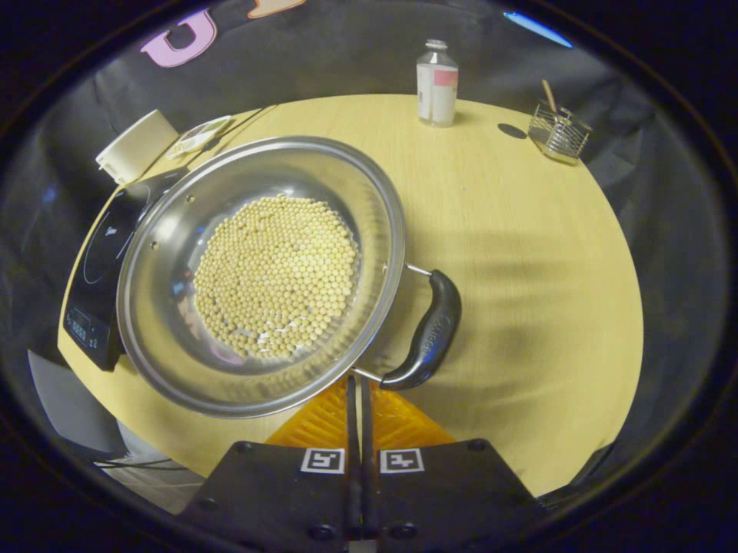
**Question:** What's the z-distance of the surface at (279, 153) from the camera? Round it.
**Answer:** 21 cm.

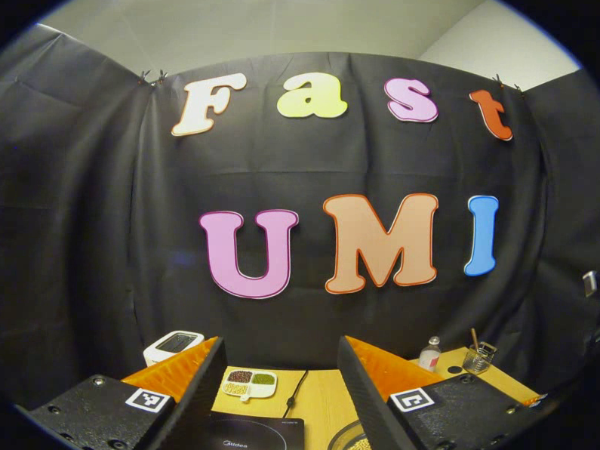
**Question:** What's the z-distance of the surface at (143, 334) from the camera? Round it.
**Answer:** 66 cm.

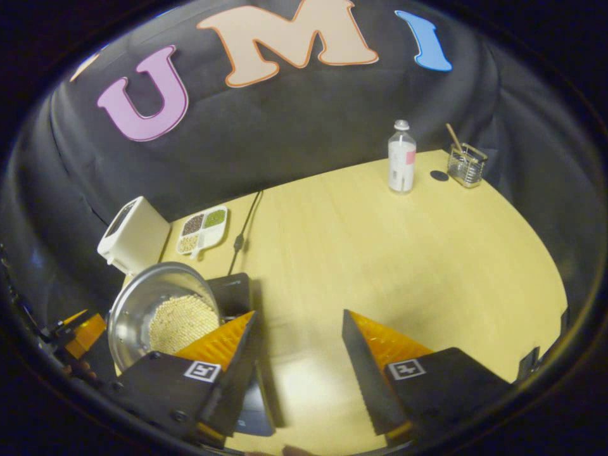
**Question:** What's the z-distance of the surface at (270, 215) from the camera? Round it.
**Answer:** 51 cm.

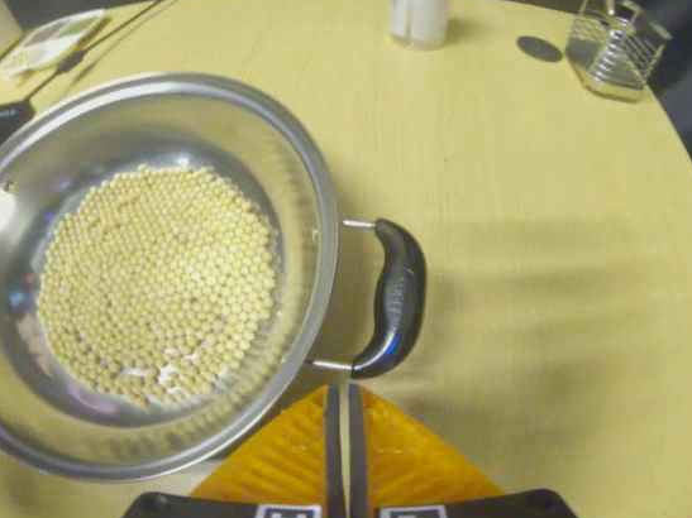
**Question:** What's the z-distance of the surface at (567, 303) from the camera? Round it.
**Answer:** 24 cm.

